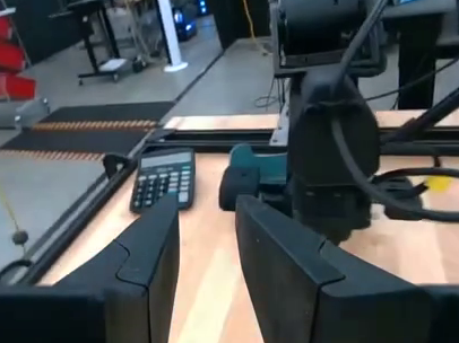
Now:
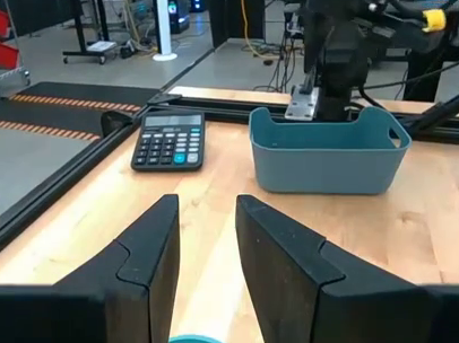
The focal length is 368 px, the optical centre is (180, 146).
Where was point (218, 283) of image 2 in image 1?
[202, 324]
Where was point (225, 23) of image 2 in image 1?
[230, 25]
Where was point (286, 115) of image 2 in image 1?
[271, 142]
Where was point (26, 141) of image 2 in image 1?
[51, 169]
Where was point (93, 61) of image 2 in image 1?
[107, 80]
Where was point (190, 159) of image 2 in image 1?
[181, 198]
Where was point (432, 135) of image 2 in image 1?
[411, 150]
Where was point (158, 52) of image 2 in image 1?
[169, 63]
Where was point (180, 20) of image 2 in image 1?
[187, 28]
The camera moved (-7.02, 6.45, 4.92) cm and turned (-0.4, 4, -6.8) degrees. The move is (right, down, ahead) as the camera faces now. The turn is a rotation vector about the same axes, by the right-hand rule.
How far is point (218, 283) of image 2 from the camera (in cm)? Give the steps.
Match in image 1: (202, 324)
Lens distortion: small
With the camera's turn undone = (202, 324) rotated by (0.4, -4, 6.8) degrees = (155, 321)
Parallax in x = 155 - 218 = -63 px
Pixels from centre = 155 - 180 = -25 px
Depth = (focal length * move right - pixels from centre * move ahead) / parallax = (368 * (-7.02) - (-25) * 4.92) / (-63) = (-2583.36 - (-123)) / (-63) = -2460.36 / (-63) = 39.1 cm
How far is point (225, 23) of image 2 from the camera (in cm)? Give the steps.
Match in image 1: (230, 25)
Lens distortion: small
With the camera's turn undone = (230, 25) rotated by (0.4, -4, 6.8) degrees = (218, 28)
Parallax in x = 218 - 225 = -7 px, too small to triangulate
Depth by eye ≈ 473.8 cm
